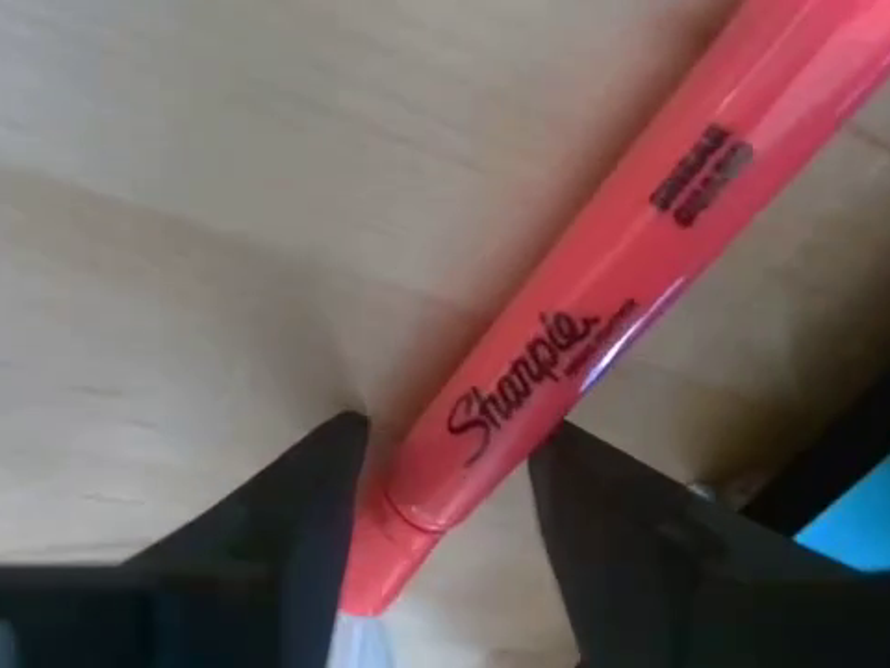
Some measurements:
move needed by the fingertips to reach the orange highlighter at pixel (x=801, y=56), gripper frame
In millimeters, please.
31 to the right, then 61 up, then 28 back
